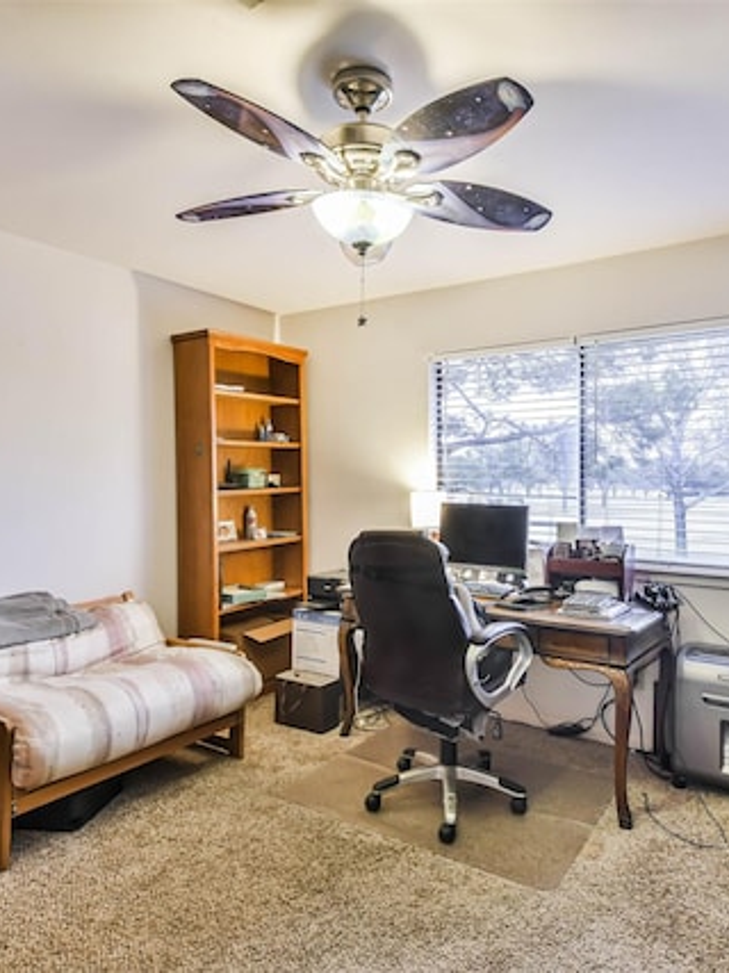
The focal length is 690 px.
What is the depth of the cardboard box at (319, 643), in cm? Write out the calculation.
Edge pixels: (315, 608), (315, 677)
True size ≈ 36.7 cm
Size in the image = 677 - 608 = 69 px
Distance from the camera = focal length * true size / size in the image = 690 * 36.7 / 69 = 367.0 cm
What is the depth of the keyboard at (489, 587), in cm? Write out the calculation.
Edge pixels: (463, 584), (515, 588)
True size ≈ 25.8 cm
Size in the image = sqrt((515 - 463)^2 + (588 - 584)^2) = 52 px
Distance from the camera = focal length * true size / size in the image = 690 * 25.8 / 52 = 342.3 cm
